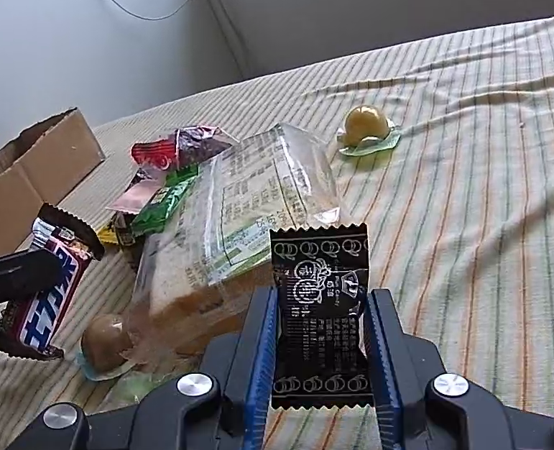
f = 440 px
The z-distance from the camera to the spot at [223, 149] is 0.249 m.
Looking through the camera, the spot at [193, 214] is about 0.184 m away.
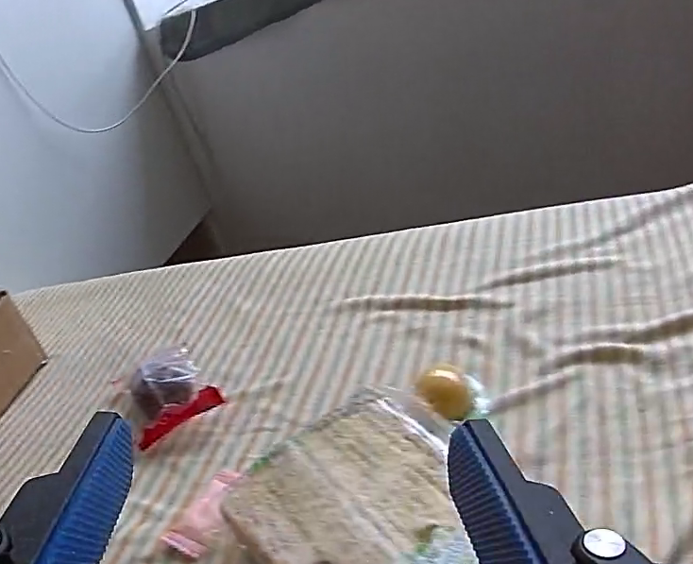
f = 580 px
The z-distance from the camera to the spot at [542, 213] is 0.365 m.
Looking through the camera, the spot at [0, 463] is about 0.301 m away.
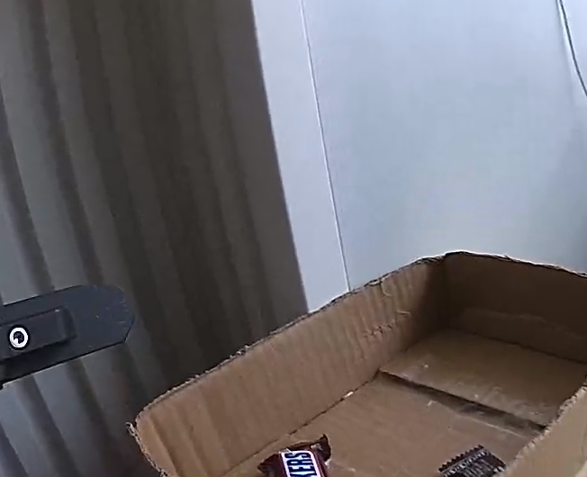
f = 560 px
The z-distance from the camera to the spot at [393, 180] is 0.371 m.
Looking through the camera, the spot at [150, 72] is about 0.386 m away.
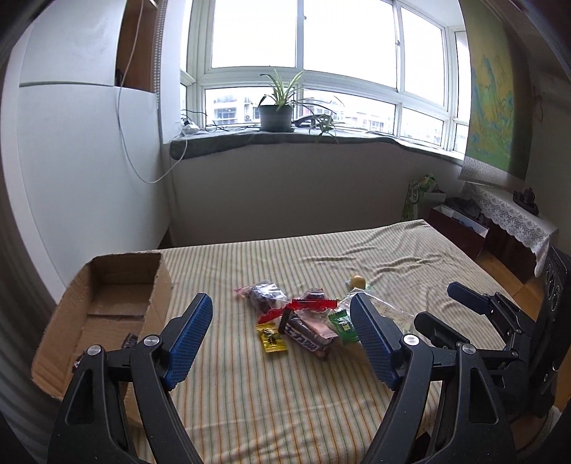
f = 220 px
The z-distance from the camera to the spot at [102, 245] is 0.336 m.
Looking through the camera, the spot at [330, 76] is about 1.229 m away.
